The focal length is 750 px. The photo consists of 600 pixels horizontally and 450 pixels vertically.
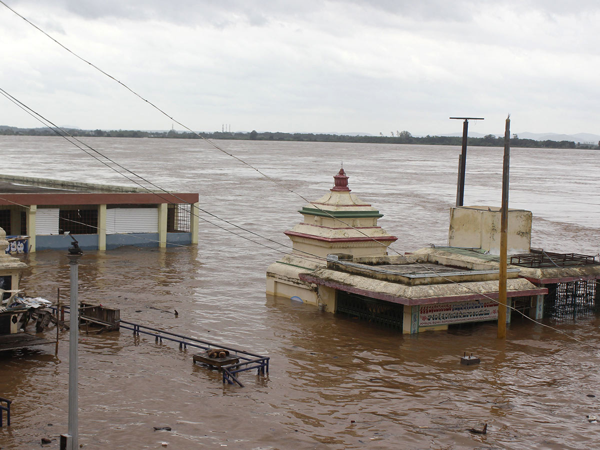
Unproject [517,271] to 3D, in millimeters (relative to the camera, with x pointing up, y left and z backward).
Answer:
(-1553, -7234, -24906)

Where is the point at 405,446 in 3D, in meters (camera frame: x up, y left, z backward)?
(-4.26, -2.02, -14.41)

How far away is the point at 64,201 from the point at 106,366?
2082 cm

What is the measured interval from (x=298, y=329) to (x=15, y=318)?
28.5 ft

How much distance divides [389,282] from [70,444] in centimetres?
1239

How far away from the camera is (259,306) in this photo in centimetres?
2741

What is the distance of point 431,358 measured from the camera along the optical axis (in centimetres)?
2055

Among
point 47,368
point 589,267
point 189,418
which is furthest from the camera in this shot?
point 589,267

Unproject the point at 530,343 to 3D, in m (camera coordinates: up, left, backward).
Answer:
(-3.64, -7.11, -23.09)

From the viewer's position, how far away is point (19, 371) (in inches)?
709

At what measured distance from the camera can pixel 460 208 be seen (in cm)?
2838

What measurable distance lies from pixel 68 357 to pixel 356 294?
31.8ft

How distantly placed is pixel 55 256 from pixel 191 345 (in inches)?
754

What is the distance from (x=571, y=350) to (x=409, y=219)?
3995 cm

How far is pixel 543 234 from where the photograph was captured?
2189 inches

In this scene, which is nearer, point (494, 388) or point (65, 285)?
point (494, 388)

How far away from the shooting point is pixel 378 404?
16.9 m

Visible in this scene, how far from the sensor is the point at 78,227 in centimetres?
3978

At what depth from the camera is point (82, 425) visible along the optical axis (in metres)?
14.7

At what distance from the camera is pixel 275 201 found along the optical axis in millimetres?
75062

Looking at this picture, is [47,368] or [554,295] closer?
[47,368]

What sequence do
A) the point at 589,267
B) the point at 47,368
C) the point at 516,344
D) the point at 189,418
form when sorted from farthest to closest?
the point at 589,267 > the point at 516,344 > the point at 47,368 > the point at 189,418

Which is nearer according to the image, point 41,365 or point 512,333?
point 41,365
